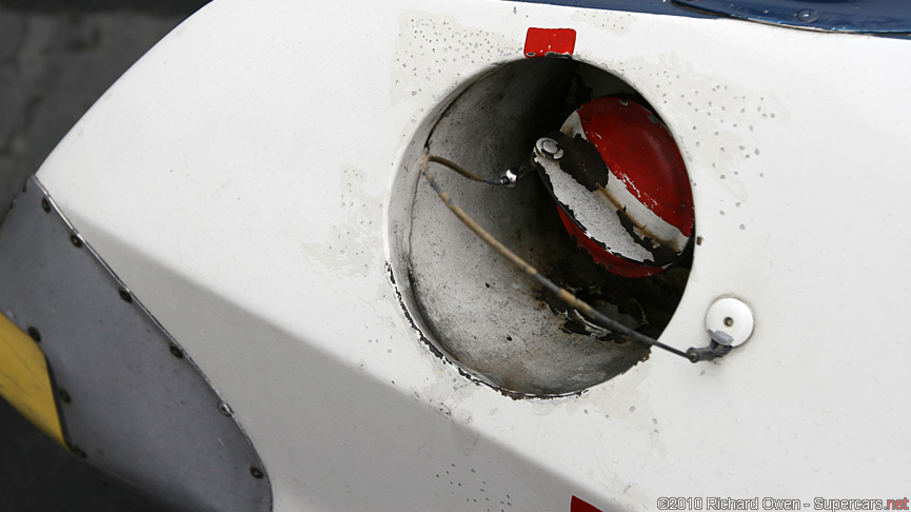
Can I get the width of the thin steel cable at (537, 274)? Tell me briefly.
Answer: About 0.4 cm.
